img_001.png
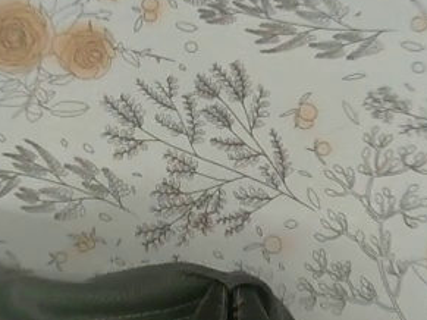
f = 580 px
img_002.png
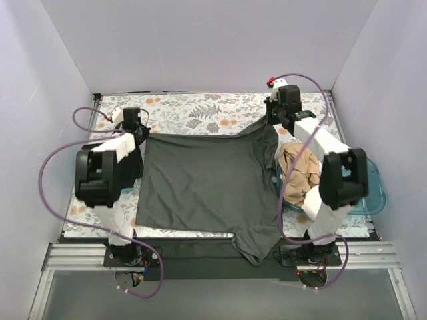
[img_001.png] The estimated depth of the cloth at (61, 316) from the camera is 10.8 inches.
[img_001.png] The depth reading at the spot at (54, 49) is 12.4 inches.
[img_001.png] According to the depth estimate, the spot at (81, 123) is 12.0 inches from the camera.
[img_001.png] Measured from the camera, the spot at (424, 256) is 10.9 inches away.
